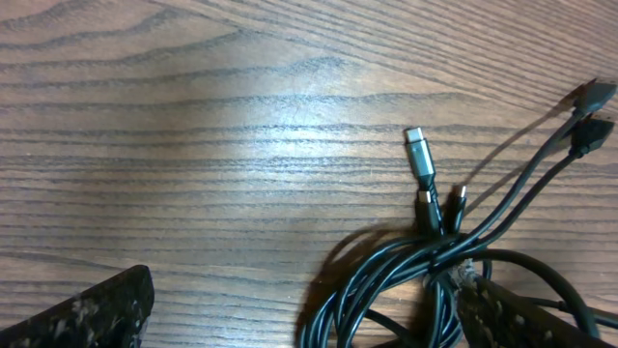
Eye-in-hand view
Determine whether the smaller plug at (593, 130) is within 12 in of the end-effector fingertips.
Yes
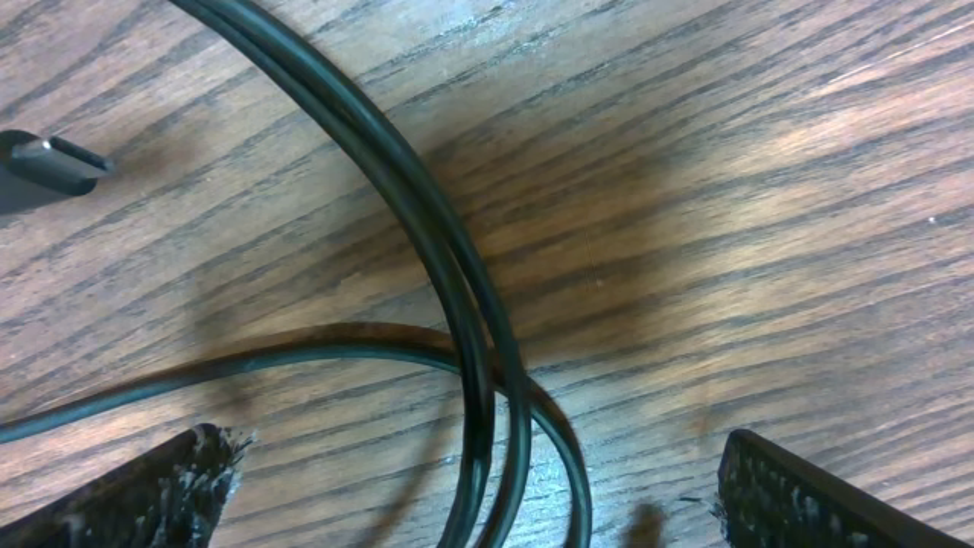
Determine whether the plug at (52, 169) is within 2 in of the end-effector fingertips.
No
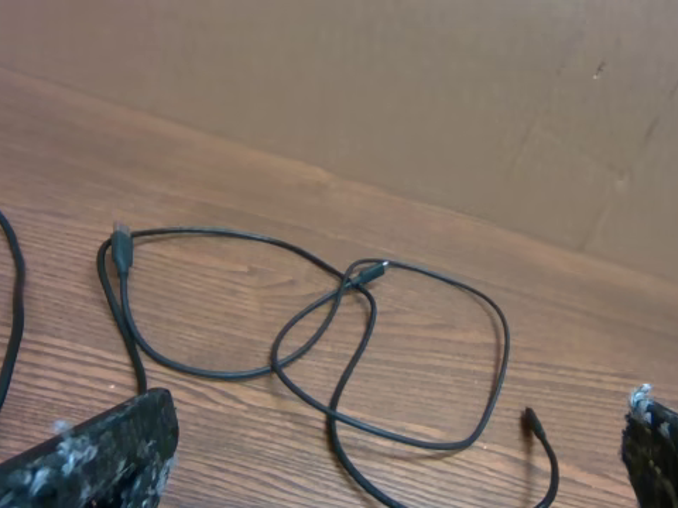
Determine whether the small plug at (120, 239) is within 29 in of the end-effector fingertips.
Yes
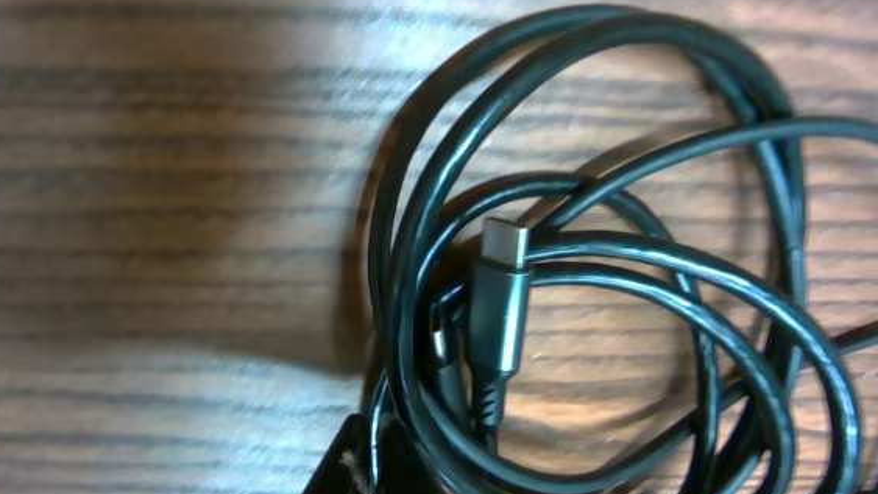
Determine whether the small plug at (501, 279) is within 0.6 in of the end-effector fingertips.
No
